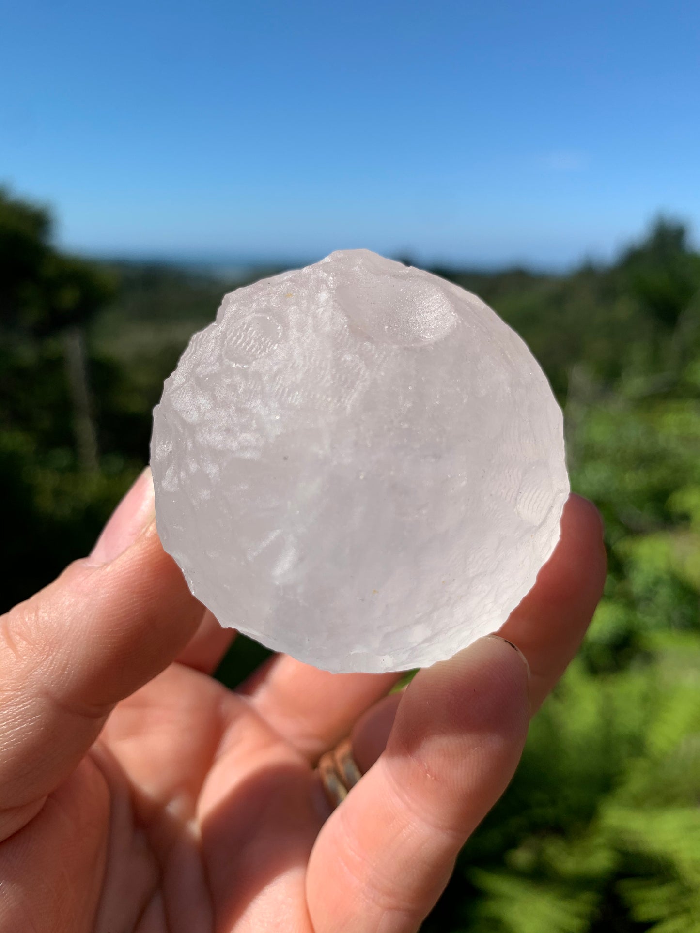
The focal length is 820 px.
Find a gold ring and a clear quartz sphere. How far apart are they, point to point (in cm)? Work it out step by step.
Gold ring: at (339, 772), depth ≈ 14.1 cm
Clear quartz sphere: at (360, 466), depth ≈ 9.6 cm
Difference in the image plane ≈ 5.3 cm
Depth difference = 14.1 - 9.6 = 4.5 cm
Total distance = √(difference in the image plane² + depth difference²) = √(5.3² + 4.5²) = 7.0 cm
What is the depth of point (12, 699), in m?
0.104
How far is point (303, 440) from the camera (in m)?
0.097
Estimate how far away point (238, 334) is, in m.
0.105
